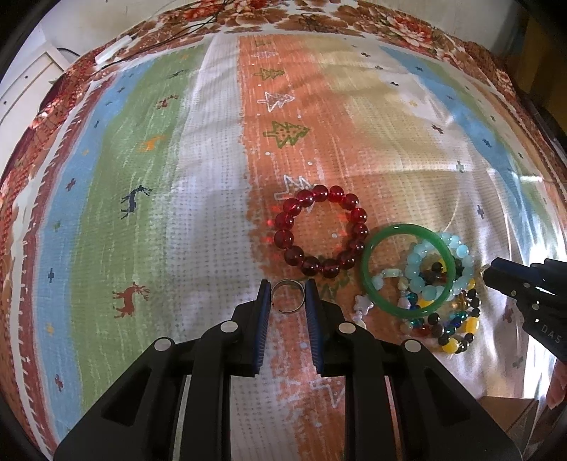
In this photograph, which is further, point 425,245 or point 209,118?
point 209,118

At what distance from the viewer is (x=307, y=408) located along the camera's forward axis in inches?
4.07

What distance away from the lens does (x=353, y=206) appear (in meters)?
0.16

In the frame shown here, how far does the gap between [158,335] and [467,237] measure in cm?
26.6

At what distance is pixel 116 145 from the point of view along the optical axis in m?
0.18

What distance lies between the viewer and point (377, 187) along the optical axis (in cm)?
17.0

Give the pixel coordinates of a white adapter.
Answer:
(113, 51)

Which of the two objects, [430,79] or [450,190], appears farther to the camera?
[430,79]

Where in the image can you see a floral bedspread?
(407, 28)

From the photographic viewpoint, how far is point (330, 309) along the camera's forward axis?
91mm

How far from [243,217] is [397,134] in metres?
0.18

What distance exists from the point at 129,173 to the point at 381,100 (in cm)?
29.8

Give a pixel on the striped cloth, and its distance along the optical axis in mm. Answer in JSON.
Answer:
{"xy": [212, 177], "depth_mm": 167}

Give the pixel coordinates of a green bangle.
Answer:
[407, 229]

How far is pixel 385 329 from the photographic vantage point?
127 mm

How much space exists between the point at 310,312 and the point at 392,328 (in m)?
0.08

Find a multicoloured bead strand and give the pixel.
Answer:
(471, 325)

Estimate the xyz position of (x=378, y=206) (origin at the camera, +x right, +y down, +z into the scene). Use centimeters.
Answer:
(7.3, -2.2, 16.3)

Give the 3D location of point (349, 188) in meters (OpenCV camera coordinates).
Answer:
(0.050, -0.037, 0.169)

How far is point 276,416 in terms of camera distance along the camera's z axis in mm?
100

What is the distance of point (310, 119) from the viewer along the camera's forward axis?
7.82 inches

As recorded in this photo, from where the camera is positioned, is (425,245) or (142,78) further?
(142,78)

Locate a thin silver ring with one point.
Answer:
(286, 282)
